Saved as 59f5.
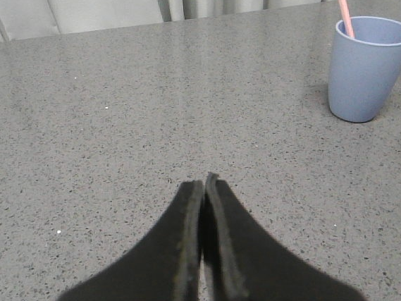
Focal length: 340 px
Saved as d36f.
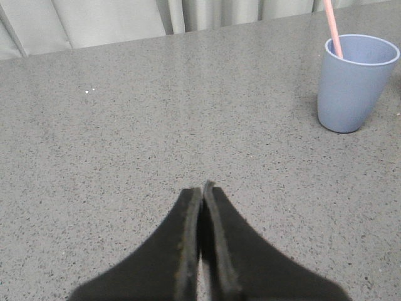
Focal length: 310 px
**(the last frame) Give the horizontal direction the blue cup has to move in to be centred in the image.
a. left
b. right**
a. left

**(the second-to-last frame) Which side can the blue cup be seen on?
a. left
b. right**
b. right

